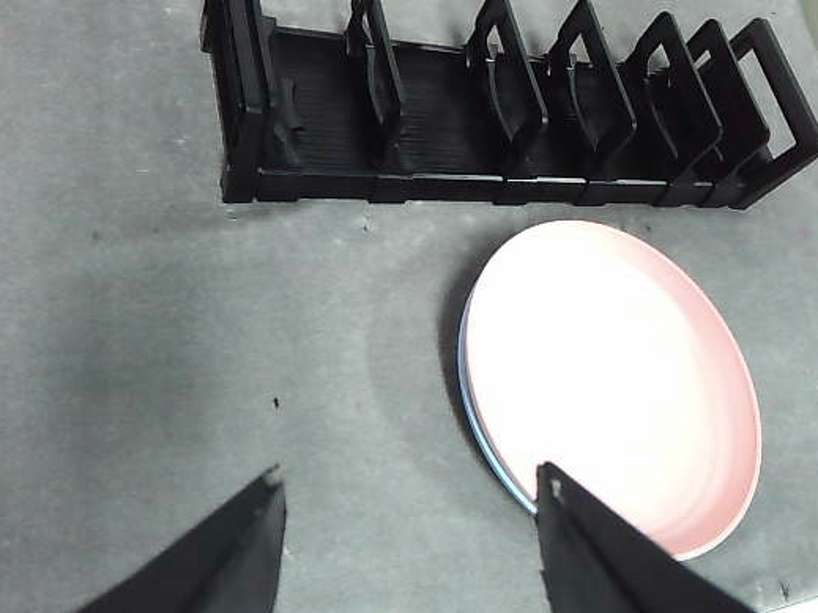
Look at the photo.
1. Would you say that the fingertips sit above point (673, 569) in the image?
Yes.
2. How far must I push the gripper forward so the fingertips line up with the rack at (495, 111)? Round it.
About 37 cm, forward only.
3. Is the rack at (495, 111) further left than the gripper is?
no
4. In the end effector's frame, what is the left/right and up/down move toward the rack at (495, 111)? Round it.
You'd move 5 cm right and 3 cm up.
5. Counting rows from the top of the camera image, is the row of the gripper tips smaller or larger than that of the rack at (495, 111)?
The row number is larger for the gripper tips.
